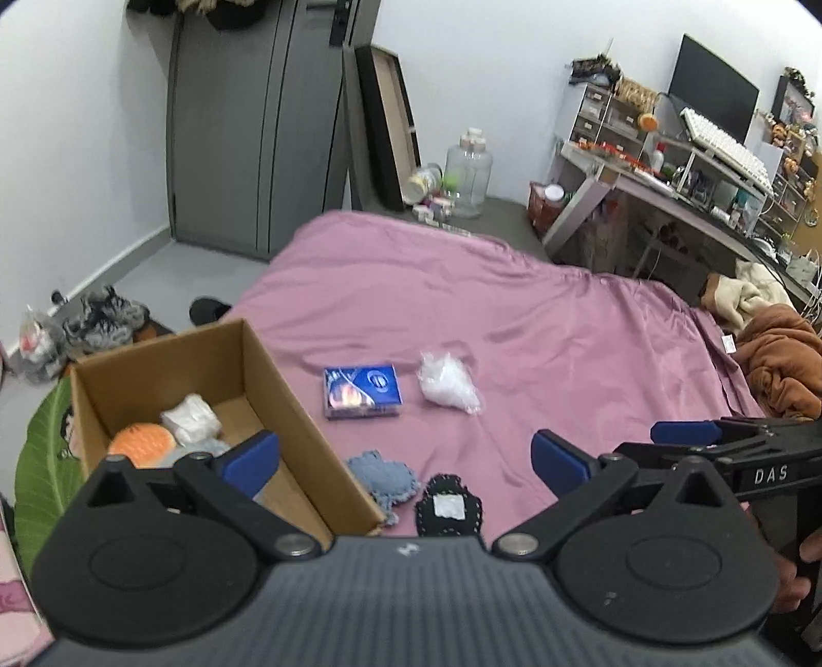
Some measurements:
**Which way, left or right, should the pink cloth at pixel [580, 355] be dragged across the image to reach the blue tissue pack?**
left

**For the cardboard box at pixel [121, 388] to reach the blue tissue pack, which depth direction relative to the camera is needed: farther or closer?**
farther

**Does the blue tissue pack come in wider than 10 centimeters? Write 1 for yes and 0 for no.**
0

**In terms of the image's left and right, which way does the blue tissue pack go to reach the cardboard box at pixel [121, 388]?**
left

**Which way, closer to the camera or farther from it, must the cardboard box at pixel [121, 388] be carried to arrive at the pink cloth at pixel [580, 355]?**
farther

